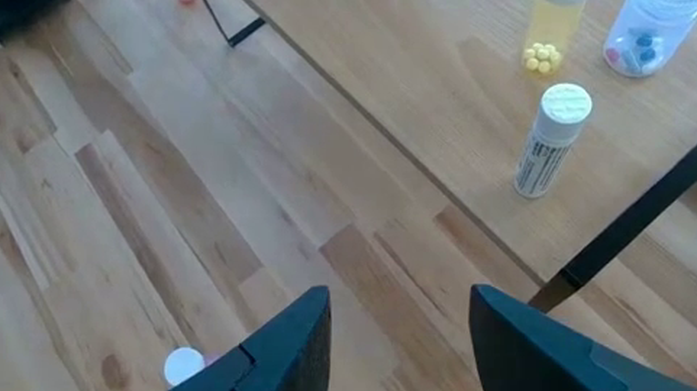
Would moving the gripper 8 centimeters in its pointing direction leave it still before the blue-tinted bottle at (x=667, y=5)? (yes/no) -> yes
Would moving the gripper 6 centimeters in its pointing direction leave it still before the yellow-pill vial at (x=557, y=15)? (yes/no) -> yes
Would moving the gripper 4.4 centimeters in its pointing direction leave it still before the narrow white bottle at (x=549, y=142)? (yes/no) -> yes
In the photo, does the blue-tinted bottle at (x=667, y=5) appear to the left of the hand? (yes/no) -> no
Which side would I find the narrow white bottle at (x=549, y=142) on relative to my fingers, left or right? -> I'd say right.
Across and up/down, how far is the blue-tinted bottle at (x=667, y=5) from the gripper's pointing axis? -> It's 12.9 centimeters right and 7.5 centimeters up.
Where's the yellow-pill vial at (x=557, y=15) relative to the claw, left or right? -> Right.
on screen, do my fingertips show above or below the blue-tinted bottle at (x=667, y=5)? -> The fingertips appear below the blue-tinted bottle at (x=667, y=5) in the picture.
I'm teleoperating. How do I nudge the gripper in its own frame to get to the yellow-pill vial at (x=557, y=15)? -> Shift 8.2 centimeters right, 7.1 centimeters up and 15.0 centimeters forward.
